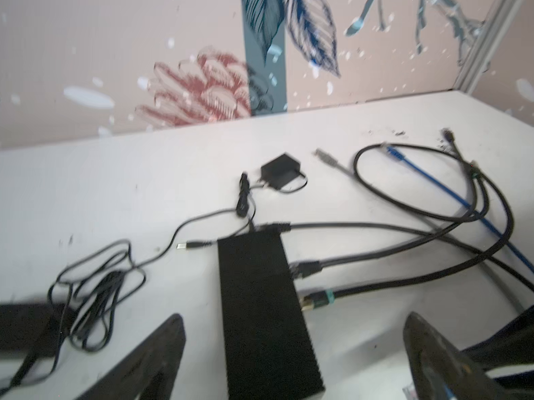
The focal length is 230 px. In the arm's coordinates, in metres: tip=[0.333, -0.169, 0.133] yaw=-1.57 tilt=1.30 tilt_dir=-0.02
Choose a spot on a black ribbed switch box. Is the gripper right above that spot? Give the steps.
Black ribbed switch box: at (272, 367)
Where the gripper would land: (281, 382)
Gap right in the picture ≈ -0.007 m
Gap up in the picture ≈ 0.008 m
Picture right, in the arm's axes = (cos(yaw), sin(yaw)) = (cos(-1.57), sin(-1.57)) = (0.001, -1.000)
Picture up, in the arm's axes = (-sin(yaw), cos(yaw)) = (1.000, 0.001)
Move = gap right × picture right + gap up × picture up = -0.007 × (0.001, -1.000) + 0.008 × (1.000, 0.001) = (0.008, 0.007) m
Target = tip + move = (0.333, -0.169) + (0.008, 0.007) = (0.341, -0.162) m
Distance to move = √(0.008² + 0.007²) = 0.011 m
Lined up (within 0.02 m)? 0.011 < 0.02, so yes
